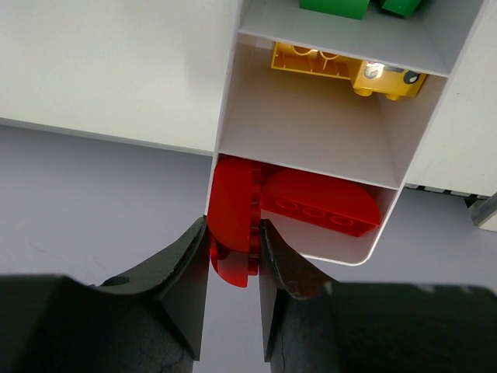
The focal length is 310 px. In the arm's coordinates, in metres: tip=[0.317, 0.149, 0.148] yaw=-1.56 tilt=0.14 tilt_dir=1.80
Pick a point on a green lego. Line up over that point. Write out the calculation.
Green lego: pixel (345, 11)
Going straight down, the gripper lands at: (235, 224)
Gap right in the image ≈ 0.041 m
Gap up in the image ≈ 0.068 m
Image right, in the arm's axes = (cos(yaw), sin(yaw)) = (cos(-1.56), sin(-1.56)) = (0.011, -1.000)
Image up, in the arm's axes = (-sin(yaw), cos(yaw)) = (1.000, 0.011)
Move = gap right × image right + gap up × image up = 0.041 × (0.011, -1.000) + 0.068 × (1.000, 0.011) = (0.068, -0.040) m
Goal = tip + move = (0.317, 0.149) + (0.068, -0.040) = (0.385, 0.109) m
Distance to move = √(0.068² + (-0.040)²) = 0.079 m
Lined up before the move (within 0.02 m)? 0.079 ≥ 0.02, so no
